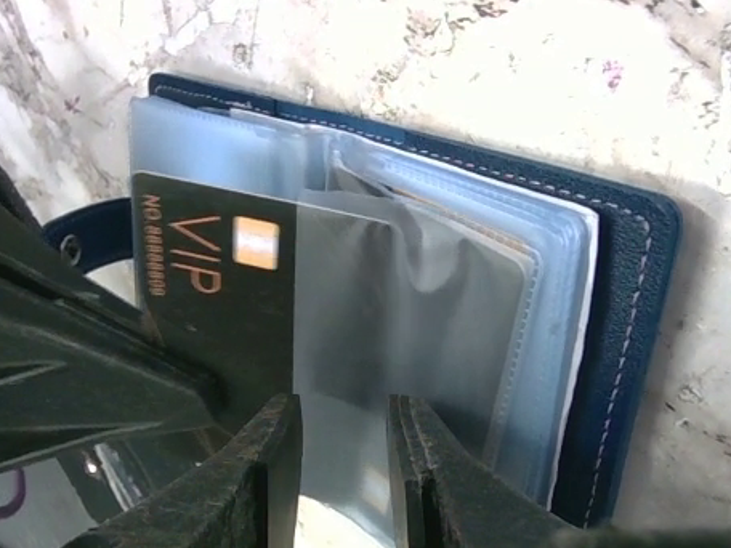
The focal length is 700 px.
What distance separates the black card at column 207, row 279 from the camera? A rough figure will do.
15 cm
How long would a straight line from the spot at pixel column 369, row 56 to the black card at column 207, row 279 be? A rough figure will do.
6 cm
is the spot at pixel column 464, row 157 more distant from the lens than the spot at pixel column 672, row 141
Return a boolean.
true
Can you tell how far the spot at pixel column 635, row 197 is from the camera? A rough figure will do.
11 cm
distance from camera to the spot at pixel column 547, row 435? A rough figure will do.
12 cm
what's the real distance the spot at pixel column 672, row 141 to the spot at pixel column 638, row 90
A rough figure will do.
1 cm
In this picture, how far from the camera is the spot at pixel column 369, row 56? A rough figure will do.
15 cm
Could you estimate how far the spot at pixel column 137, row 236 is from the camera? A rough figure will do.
15 cm
